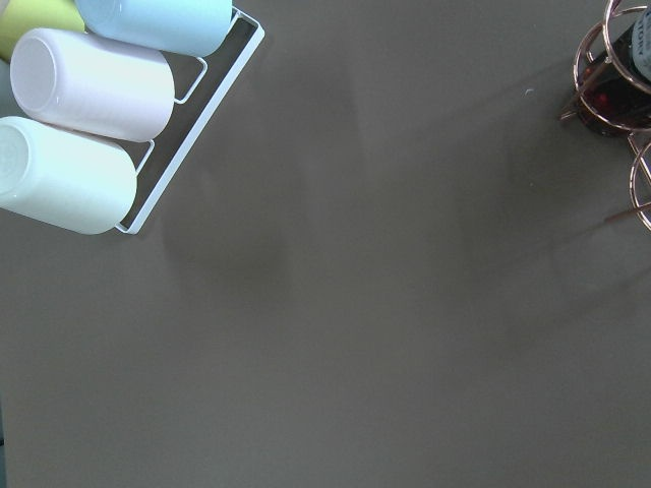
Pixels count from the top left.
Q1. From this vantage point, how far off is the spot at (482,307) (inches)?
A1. Approx. 15.0 inches

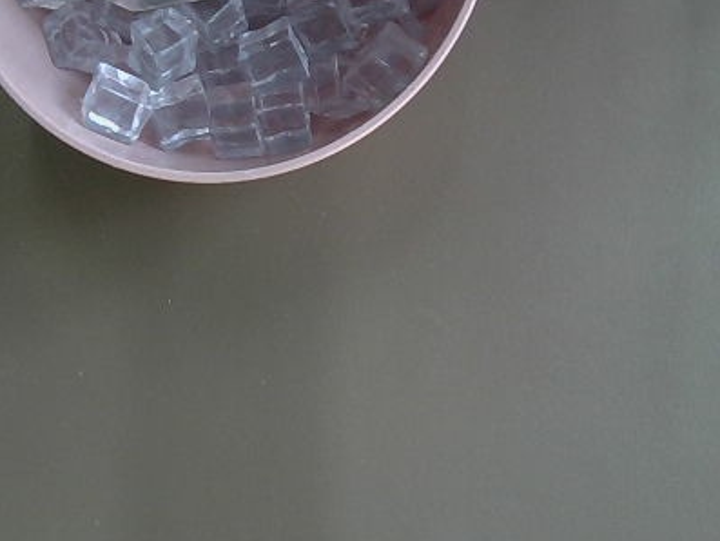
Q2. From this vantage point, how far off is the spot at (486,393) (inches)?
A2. Approx. 15.4 inches

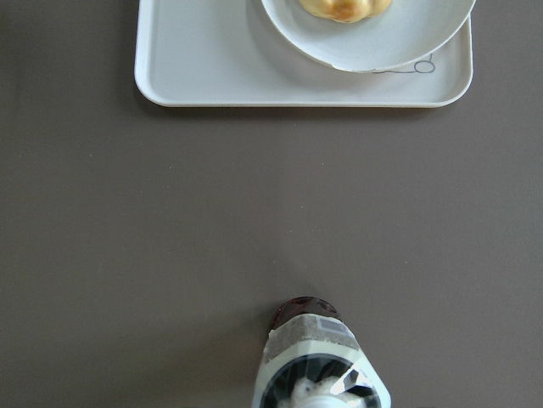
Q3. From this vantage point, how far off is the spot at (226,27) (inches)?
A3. Approx. 15.0 inches

